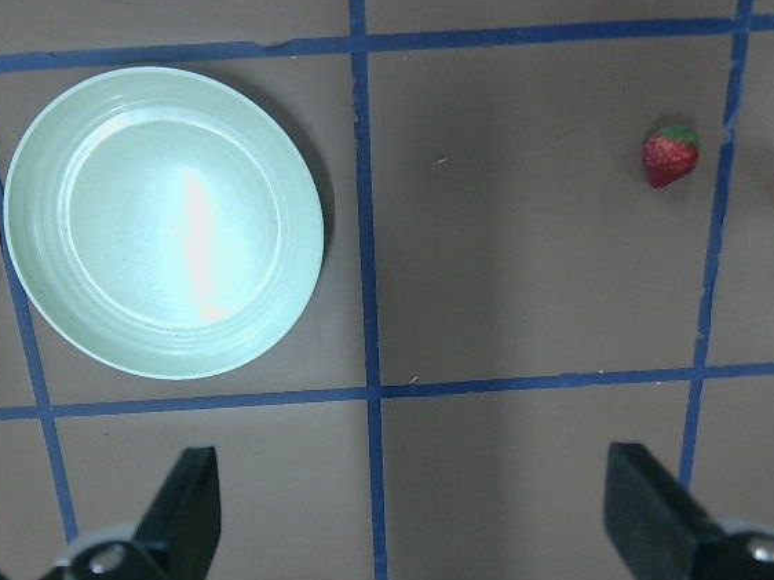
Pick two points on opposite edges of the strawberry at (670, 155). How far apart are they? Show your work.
Real span ≈ 3.0 cm
Opposite edges: (659, 132), (681, 175)
Apparent span = sqrt((681 - 659)^2 + (175 - 132)^2) = 48 px
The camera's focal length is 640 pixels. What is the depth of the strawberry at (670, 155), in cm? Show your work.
Distance from the camera = focal length * real span / apparent span = 640 * 3.0 / 48 = 40.0 cm
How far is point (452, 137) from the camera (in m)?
0.414
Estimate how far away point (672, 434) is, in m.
0.487
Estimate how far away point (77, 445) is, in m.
0.474
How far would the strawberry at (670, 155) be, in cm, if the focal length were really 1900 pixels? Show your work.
Distance from the camera = focal length * real span / apparent span = 1900 * 3.0 / 48 = 118.8 cm
